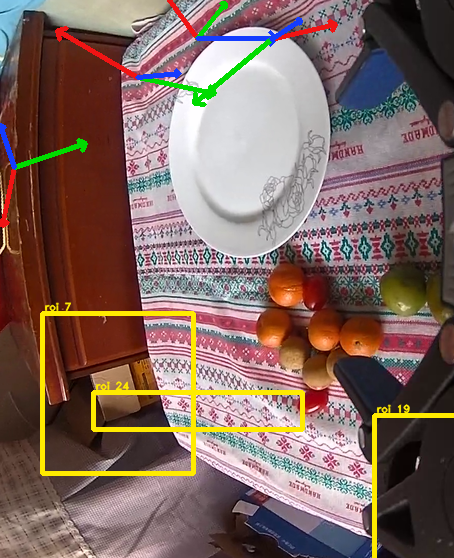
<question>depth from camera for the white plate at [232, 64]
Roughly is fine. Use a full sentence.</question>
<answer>The depth at the white plate at [232, 64] is 31 centimetres.</answer>
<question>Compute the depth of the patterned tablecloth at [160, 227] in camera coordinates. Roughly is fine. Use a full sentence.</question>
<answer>Measured from the camera, the patterned tablecloth at [160, 227] is 45 centimetres away.</answer>
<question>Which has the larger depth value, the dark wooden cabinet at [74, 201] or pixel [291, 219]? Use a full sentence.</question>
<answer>Ranking the dark wooden cabinet at [74, 201] and pixel [291, 219] by depth, the farther comes out as the dark wooden cabinet at [74, 201].</answer>
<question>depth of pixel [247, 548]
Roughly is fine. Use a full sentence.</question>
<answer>The z-distance from the camera to pixel [247, 548] is 56 centimetres.</answer>
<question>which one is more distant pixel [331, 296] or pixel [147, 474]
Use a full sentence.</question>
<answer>Between pixel [331, 296] and pixel [147, 474], the greater distance from the camera belongs to pixel [147, 474].</answer>
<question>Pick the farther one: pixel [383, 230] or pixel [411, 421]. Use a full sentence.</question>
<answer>Comparing how far pixel [383, 230] and pixel [411, 421] are from the camera, the farther is pixel [383, 230].</answer>
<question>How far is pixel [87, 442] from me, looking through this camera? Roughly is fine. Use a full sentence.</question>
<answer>The camera sees pixel [87, 442] at a depth of 62 centimetres.</answer>
